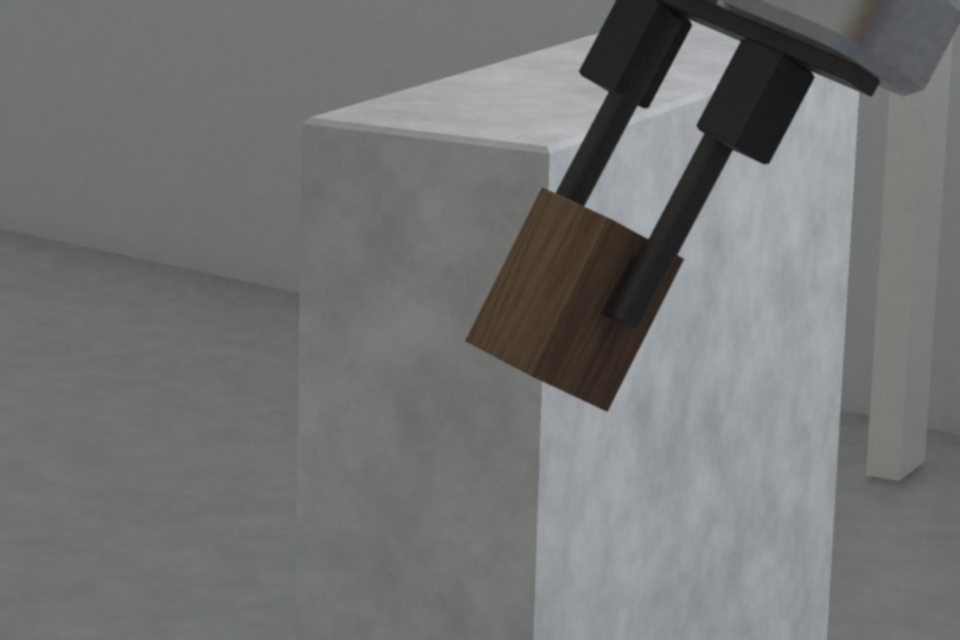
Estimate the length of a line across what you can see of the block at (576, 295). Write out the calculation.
Physical size ≈ 5.6 cm
Opposite edges: (536, 377), (613, 221)
Size in the image = sqrt((613 - 536)^2 + (377 - 221)^2) = 174 px
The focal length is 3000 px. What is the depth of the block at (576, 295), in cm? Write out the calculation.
Depth = focal length * physical size / size in the image = 3000 * 5.6 / 174 = 96.6 cm
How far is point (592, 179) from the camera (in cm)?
101.1
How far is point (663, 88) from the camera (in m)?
2.19
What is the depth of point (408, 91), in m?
2.14
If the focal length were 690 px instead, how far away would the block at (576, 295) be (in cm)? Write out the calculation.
Depth = focal length * physical size / size in the image = 690 * 5.6 / 174 = 22.2 cm
